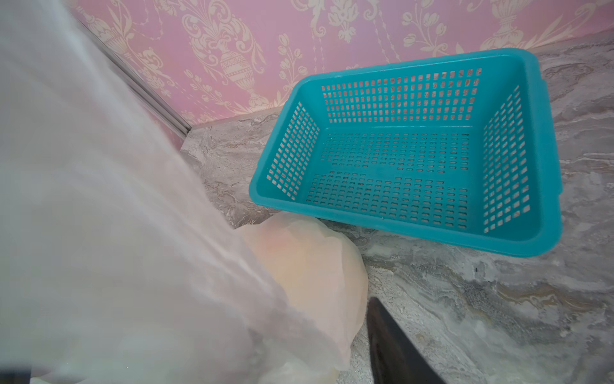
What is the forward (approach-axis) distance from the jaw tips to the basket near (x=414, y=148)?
321 mm
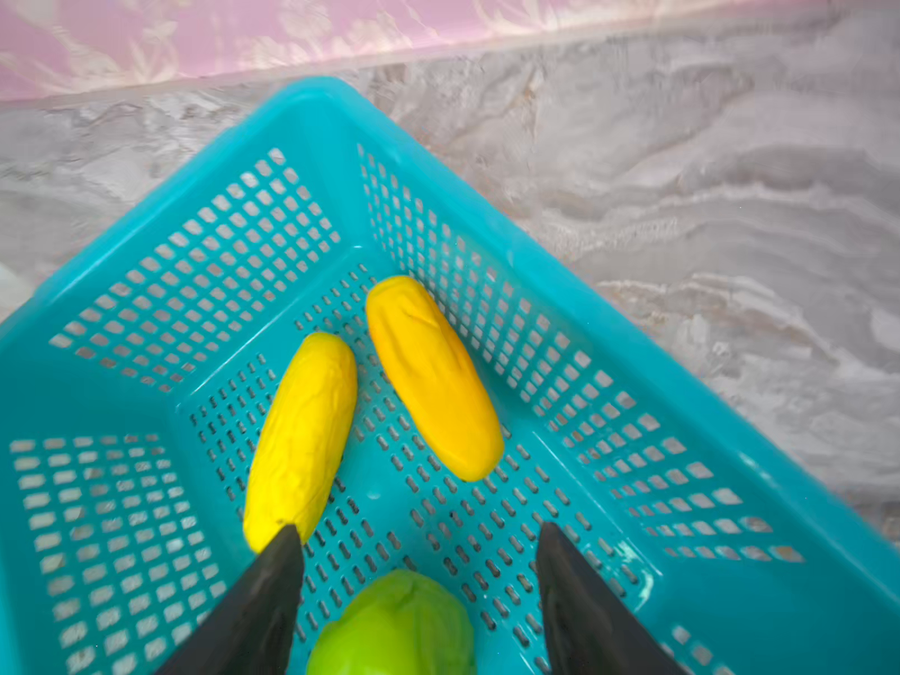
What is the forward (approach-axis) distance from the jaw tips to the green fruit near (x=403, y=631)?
33 mm
